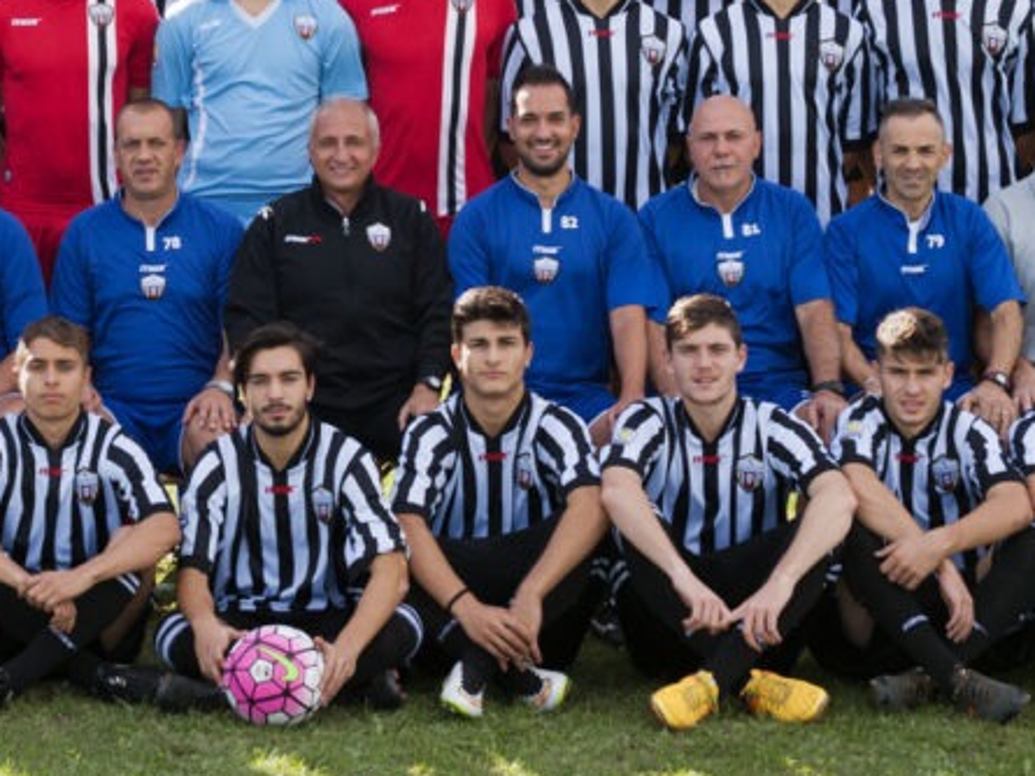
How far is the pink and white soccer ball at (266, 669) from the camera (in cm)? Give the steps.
Opposite edges: (221, 675), (325, 675)
Real size ~ 22.4 cm
Apparent size = 325 - 221 = 104 px
Focal length ~ 2330 px
Depth = focal length * real size / apparent size = 2330 * 22.4 / 104 = 501.8 cm
